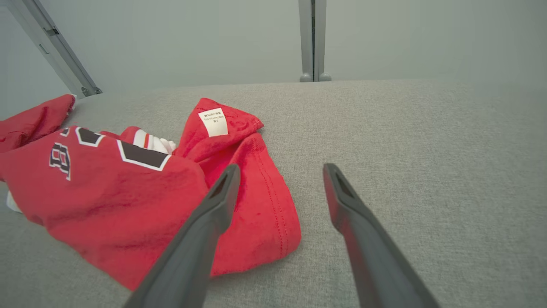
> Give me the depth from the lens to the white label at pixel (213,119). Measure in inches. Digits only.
8.9
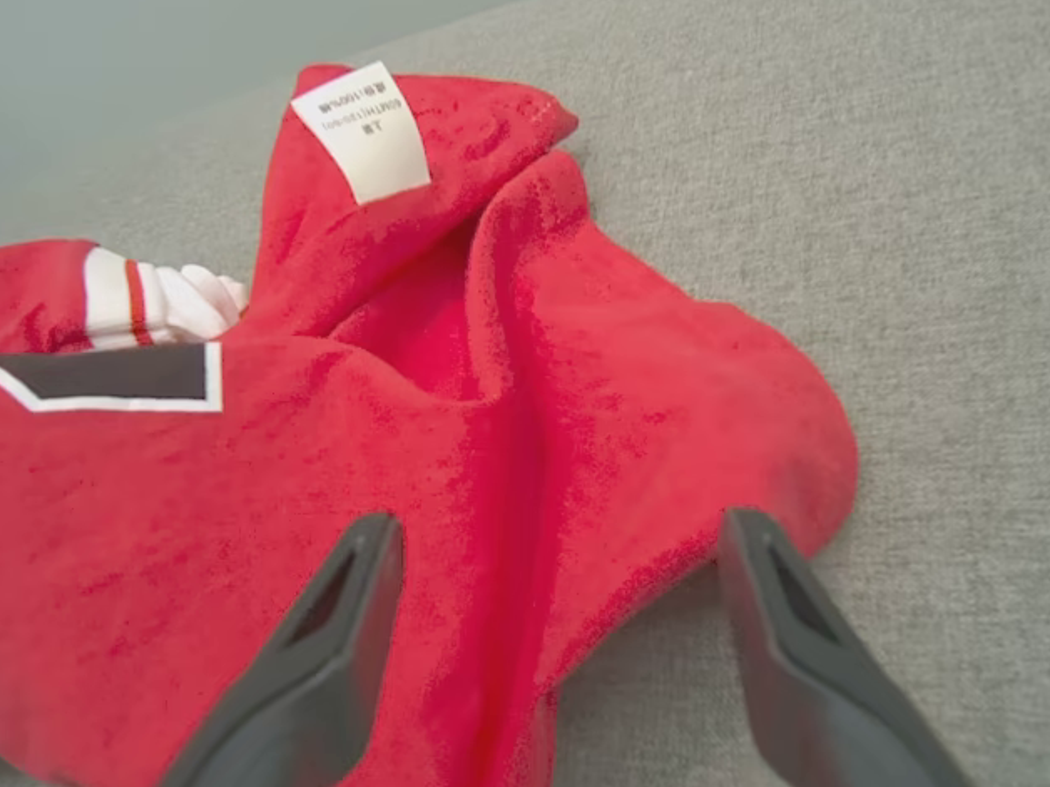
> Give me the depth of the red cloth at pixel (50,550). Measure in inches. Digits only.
5.6
